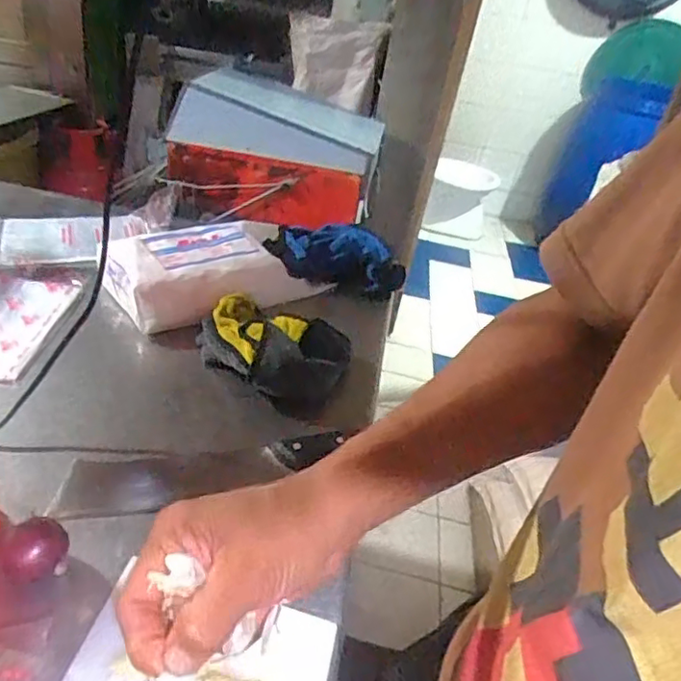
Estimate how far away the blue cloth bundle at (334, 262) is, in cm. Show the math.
Edges: (264, 240), (405, 281)
Real size ≈ 20.6 cm
Size in the image = √((405 − 264)² + (281 − 240)²) = 147 px
Focal length ≈ 610 px
Depth = focal length × real size ÷ size in the image = 610 × 20.6 ÷ 147 = 85.5 cm
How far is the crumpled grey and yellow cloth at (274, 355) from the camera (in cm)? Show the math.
Edges: (212, 309), (339, 387)
Real size ≈ 15.7 cm
Size in the image = √((339 − 212)² + (387 − 309)²) = 149 px
Depth = focal length × real size ÷ size in the image = 610 × 15.7 ÷ 149 = 64.3 cm
